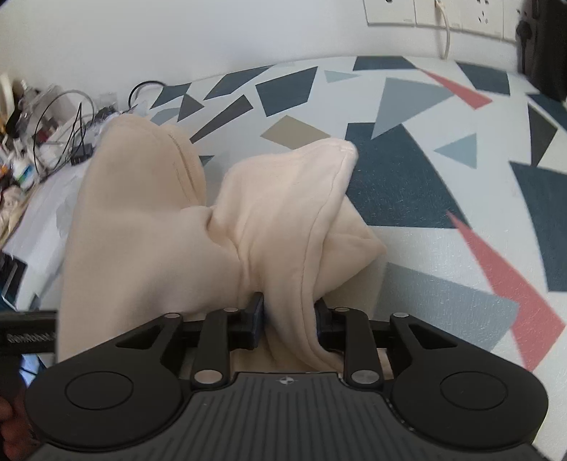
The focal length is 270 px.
<question>How far away does point (266, 63) sit from the point where this was shot? Answer in a sentence.</question>
<answer>The depth is 45.8 cm.</answer>
<question>camera distance: point (383, 172) less than point (217, 365)? (Y/N)</question>
<answer>N</answer>
<question>How far does point (266, 63) sit from point (289, 328)? Tell me briefly.</question>
<answer>Around 50.9 cm.</answer>
<question>How far does the camera sit from point (288, 15)? Tell me briefly.</question>
<answer>36.5 cm.</answer>
